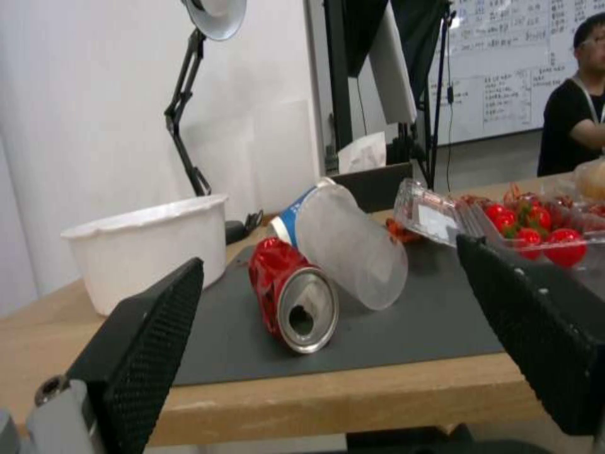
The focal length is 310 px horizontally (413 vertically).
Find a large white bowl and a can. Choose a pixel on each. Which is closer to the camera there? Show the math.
Large white bowl: pixel (126, 251), depth ≈ 36.3 cm
Can: pixel (297, 297), depth ≈ 24.7 cm
Comparison: 24.7 < 36.3
Answer: can
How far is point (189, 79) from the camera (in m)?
0.666
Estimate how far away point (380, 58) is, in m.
1.357
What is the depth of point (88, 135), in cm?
88.2
